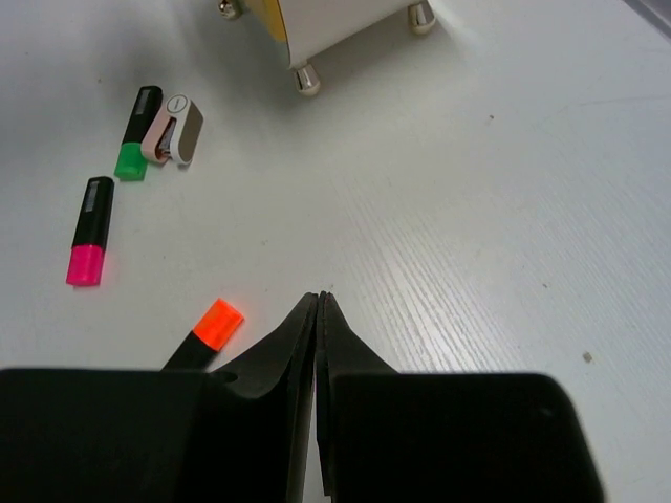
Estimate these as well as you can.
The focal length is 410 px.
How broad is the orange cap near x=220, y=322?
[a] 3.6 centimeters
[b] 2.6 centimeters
[b] 2.6 centimeters
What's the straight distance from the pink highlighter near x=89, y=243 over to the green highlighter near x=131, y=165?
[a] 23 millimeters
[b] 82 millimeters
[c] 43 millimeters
[b] 82 millimeters
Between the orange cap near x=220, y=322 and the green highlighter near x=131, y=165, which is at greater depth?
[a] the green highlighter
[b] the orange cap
[a] the green highlighter
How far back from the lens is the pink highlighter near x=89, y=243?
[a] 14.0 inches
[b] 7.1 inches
[a] 14.0 inches
